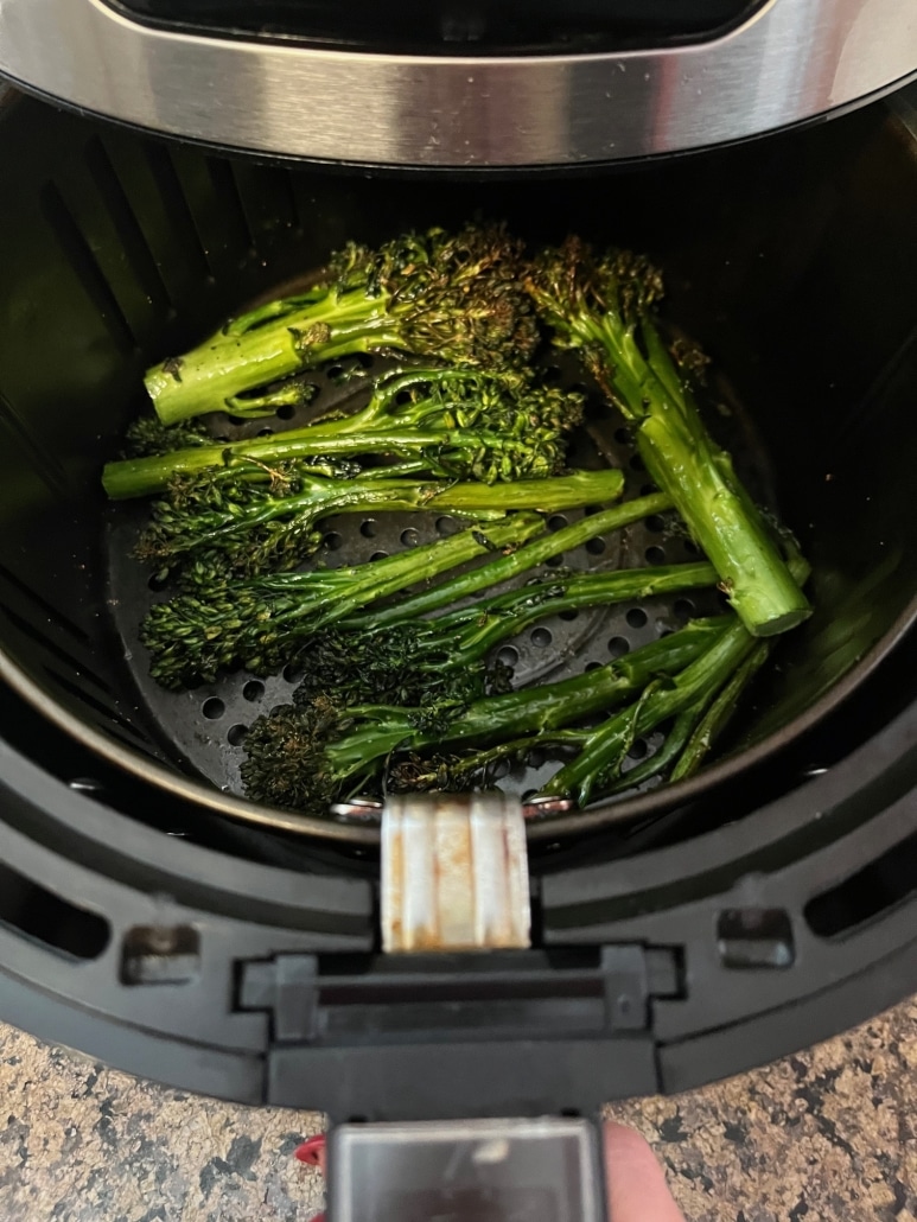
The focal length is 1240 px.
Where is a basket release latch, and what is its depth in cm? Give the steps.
Pixel: (453, 873)
Edges: (447, 793), (460, 949)
Apparent span = √((460 - 447)² + (949 - 793)²) = 157 px
Actual span ≈ 3.0 cm
Distance = focal length · actual span / apparent span = 1240 · 3.0 / 157 = 23.7 cm
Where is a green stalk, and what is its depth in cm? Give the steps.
Pixel: (348, 497)
Edges: (146, 534), (623, 479)
Apparent span = √((623 - 146)² + (534 - 479)²) = 480 px
Actual span ≈ 14.1 cm
Distance = focal length · actual span / apparent span = 1240 · 14.1 / 480 = 36.4 cm
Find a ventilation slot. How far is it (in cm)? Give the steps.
Pixel: (126, 226)
Edges: (89, 141), (164, 310)
Apparent span = √((164 - 89)² + (310 - 141)²) = 185 px
Actual span ≈ 5.1 cm
Distance = focal length · actual span / apparent span = 1240 · 5.1 / 185 = 34.2 cm
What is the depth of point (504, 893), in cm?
24.0
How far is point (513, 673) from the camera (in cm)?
36.8
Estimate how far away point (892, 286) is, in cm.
32.6
